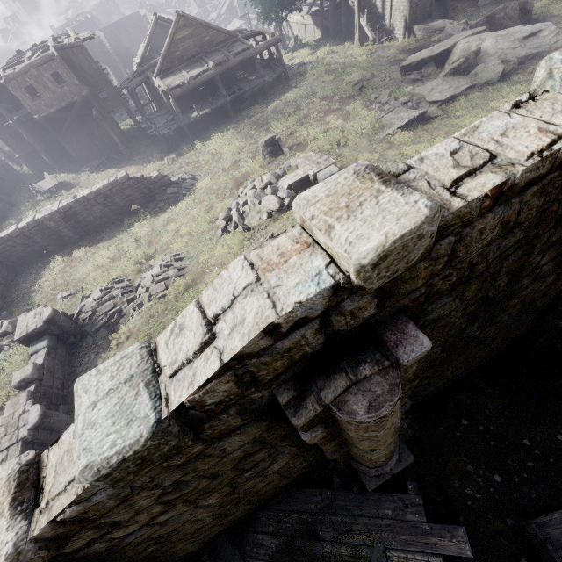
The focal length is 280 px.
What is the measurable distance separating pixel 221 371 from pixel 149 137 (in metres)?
37.2

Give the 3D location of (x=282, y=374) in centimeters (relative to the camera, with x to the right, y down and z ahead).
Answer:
(1, 74, 221)

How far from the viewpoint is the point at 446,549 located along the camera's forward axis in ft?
15.0

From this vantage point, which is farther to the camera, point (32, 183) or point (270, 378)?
point (32, 183)

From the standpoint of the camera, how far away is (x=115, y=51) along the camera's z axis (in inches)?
2003

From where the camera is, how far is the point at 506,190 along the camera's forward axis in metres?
1.93

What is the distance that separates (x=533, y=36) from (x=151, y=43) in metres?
37.6

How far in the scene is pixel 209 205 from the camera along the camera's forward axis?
56.0ft

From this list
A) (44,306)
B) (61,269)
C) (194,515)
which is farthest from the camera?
(61,269)

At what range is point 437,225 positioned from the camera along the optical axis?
1694 mm

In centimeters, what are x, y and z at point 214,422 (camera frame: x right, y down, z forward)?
(-52, 112, 222)

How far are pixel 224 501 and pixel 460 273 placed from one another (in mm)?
4353

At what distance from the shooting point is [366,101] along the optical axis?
782 inches

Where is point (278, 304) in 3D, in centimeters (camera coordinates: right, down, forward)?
(-1, 14, 174)

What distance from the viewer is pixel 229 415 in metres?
2.26

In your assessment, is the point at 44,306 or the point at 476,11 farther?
the point at 476,11

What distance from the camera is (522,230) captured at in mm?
2533

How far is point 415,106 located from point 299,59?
21.6m

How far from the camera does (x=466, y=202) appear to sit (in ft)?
5.95

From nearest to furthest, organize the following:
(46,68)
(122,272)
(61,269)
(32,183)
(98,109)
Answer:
(122,272) → (61,269) → (46,68) → (98,109) → (32,183)

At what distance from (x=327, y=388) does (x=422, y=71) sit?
27.1 meters

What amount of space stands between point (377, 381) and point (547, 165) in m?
1.97
